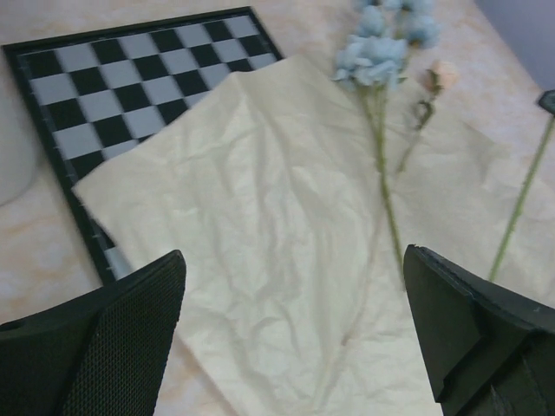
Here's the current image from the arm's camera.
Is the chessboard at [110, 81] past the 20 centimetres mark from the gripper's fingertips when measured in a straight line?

yes

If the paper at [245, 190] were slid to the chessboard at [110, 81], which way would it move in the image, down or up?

up

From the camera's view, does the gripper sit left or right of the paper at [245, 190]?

right

